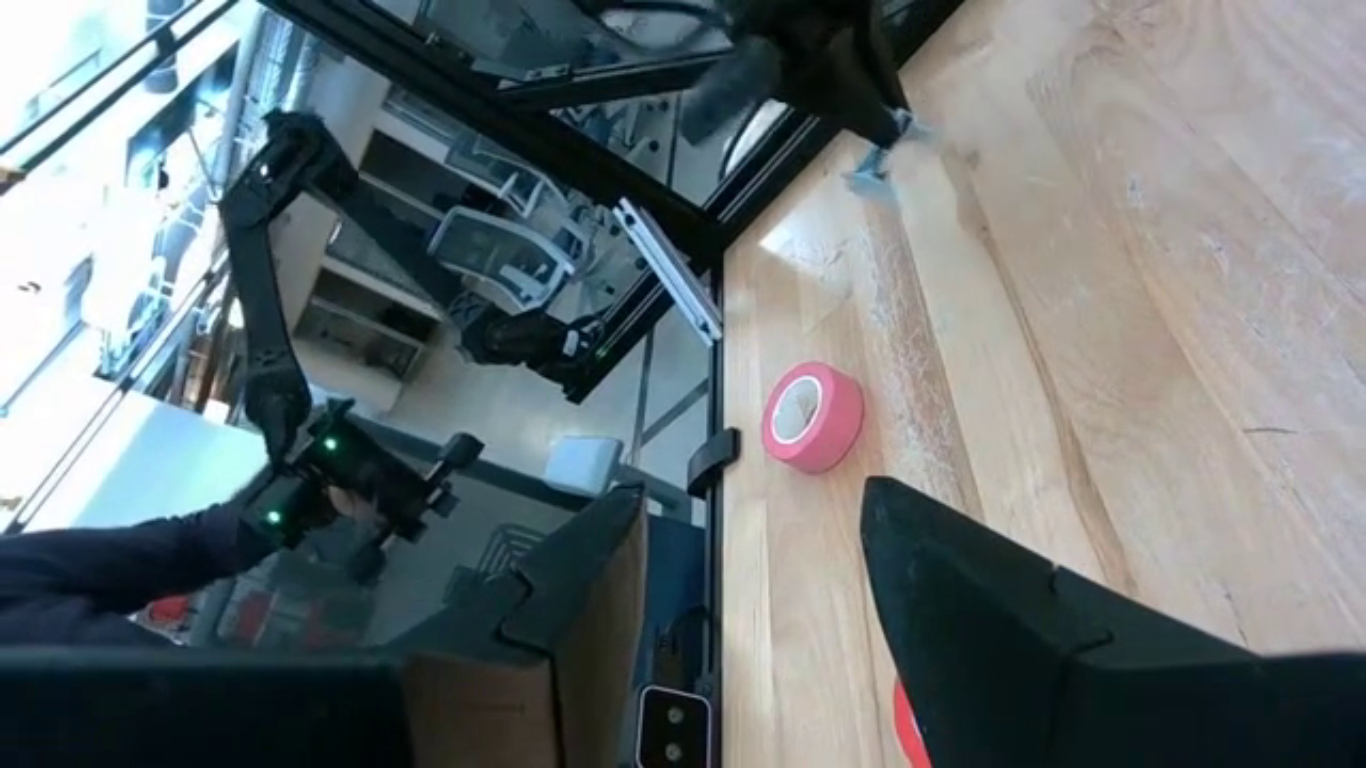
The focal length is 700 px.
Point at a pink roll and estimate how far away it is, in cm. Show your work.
Position in the image: (814, 412)
Edge pixels: (790, 463), (835, 371)
Span in the image = sqrt((835 - 790)^2 + (463 - 371)^2) = 102 px
Real span: about 5.7 cm
Distance from the camera = focal length * real span / span in the image = 700 * 5.7 / 102 = 39.1 cm
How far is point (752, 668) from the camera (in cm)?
37.9
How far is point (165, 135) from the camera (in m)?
3.596
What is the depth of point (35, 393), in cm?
348.4
